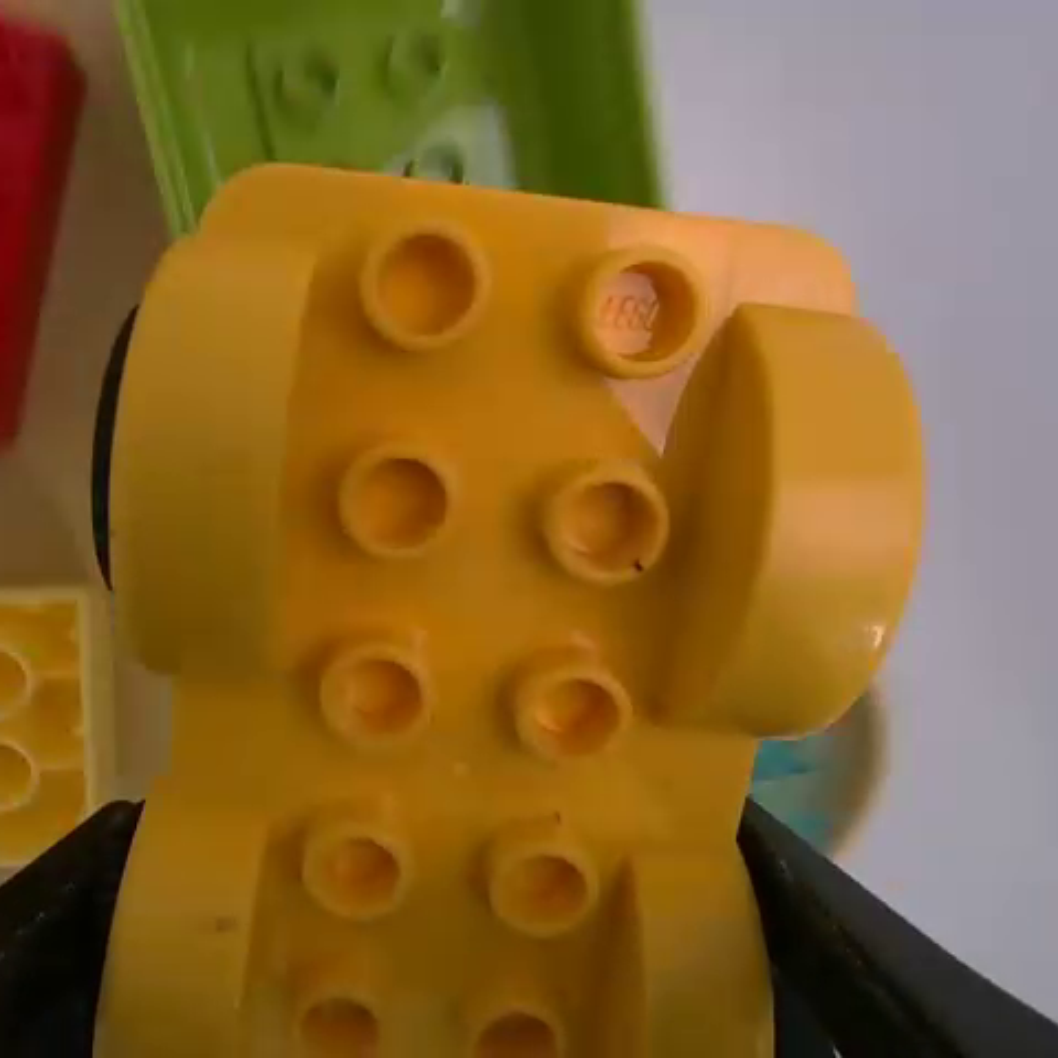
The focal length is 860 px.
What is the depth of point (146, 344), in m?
0.061
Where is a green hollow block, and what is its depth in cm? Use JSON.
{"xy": [497, 93], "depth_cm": 13.5}
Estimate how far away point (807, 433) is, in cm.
6.3
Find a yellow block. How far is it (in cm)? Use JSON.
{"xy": [419, 560], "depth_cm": 7.1}
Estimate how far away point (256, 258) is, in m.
0.063
